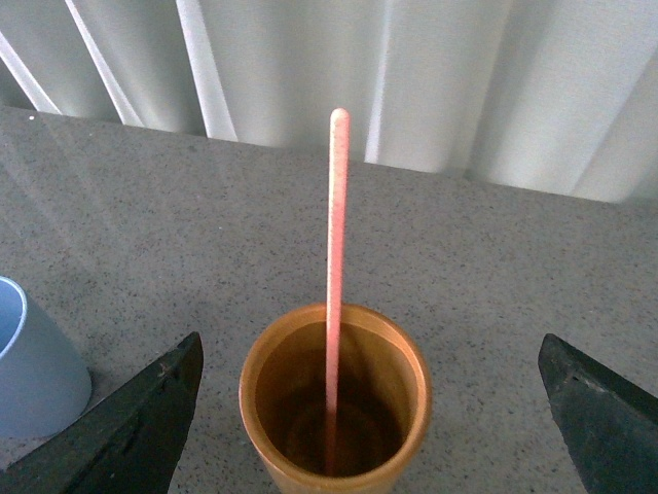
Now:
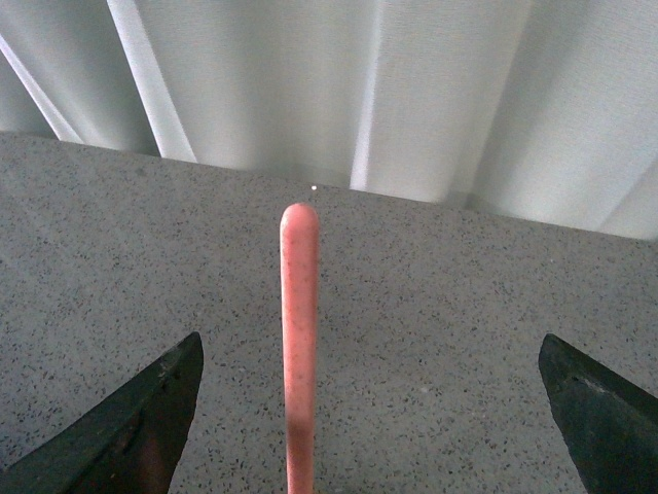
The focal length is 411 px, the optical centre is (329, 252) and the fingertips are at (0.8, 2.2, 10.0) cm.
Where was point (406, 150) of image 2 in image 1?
[411, 126]
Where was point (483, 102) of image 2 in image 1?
[476, 84]
